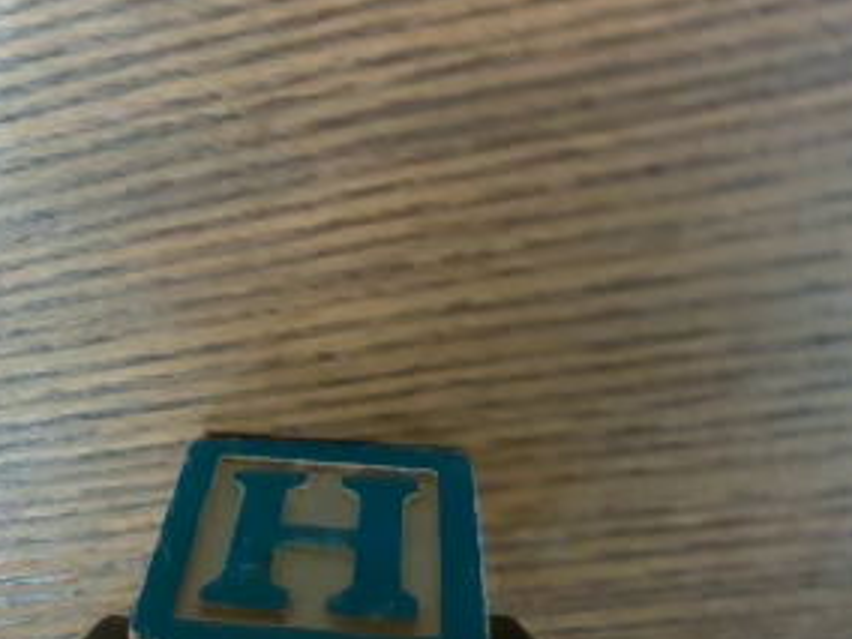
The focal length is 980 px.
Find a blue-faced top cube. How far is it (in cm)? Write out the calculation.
Pixel: (322, 553)
Opposite edges: (161, 541), (481, 557)
Apparent size = sqrt((481 - 161)^2 + (557 - 541)^2) = 320 px
Physical size ≈ 2.8 cm
Distance from the camera = focal length * physical size / apparent size = 980 * 2.8 / 320 = 8.6 cm
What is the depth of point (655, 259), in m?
0.09
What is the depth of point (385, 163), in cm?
9.1
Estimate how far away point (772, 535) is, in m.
0.11
